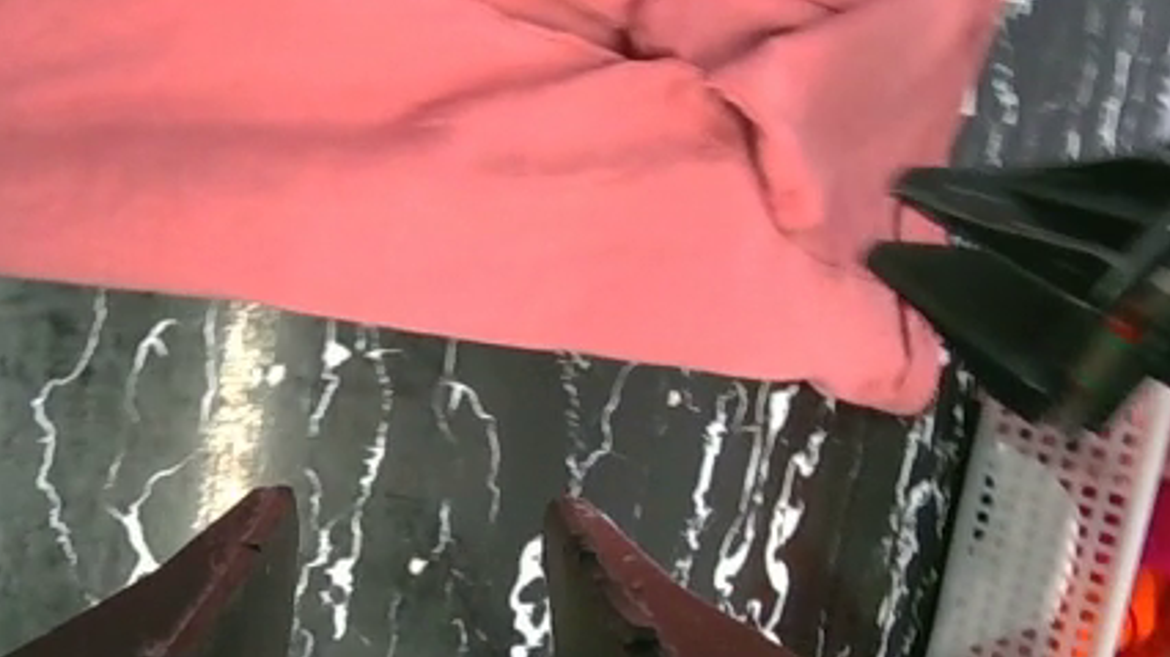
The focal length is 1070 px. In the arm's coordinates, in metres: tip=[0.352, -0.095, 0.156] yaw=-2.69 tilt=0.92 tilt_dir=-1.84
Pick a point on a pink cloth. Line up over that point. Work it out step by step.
Pink cloth: at (523, 23)
Where the gripper would land: (29, 350)
Offset right in the picture: about 0.149 m
Offset up in the picture: about 0.085 m
Picture right, in the arm's axes = (cos(yaw), sin(yaw)) = (cos(-2.69), sin(-2.69)) = (-0.900, -0.436)
Picture up, in the arm's axes = (-sin(yaw), cos(yaw)) = (0.436, -0.900)
Move = offset right * picture right + offset up * picture up = 0.149 * (-0.900, -0.436) + 0.085 * (0.436, -0.900) = (-0.097, -0.141) m
Goal = tip + move = (0.352, -0.095) + (-0.097, -0.141) = (0.255, -0.236) m
Length of the move = sqrt((-0.097)^2 + (-0.141)^2) = 0.171 m
Lined up to begin with (within 0.02 m)? 0.171 >= 0.02, so no
